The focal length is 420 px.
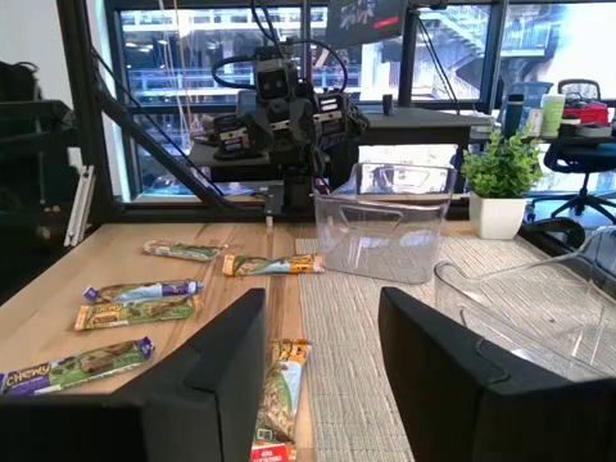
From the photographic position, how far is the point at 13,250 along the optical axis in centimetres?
62.3

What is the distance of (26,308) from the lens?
0.45 meters

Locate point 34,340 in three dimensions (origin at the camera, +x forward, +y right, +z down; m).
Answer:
(0.393, -0.274, 0.110)

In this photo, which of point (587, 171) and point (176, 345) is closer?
point (176, 345)

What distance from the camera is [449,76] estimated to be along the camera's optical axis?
3.29 metres

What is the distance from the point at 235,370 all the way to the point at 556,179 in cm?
389.7

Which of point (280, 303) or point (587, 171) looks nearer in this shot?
point (280, 303)

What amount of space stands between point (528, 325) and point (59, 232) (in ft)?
2.30

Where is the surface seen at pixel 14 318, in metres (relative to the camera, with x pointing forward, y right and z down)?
(0.428, -0.321, 0.096)

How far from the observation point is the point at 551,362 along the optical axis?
387mm

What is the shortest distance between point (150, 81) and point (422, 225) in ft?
10.52

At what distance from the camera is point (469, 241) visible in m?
0.68

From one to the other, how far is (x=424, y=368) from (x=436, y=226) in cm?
44.8

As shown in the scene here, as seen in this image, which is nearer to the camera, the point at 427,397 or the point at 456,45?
the point at 427,397

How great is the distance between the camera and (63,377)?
13.26 inches

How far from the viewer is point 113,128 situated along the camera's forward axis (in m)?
0.73

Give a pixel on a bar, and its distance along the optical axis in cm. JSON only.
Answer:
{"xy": [279, 398], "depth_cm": 31.9}

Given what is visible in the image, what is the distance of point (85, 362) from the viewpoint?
36.0 centimetres
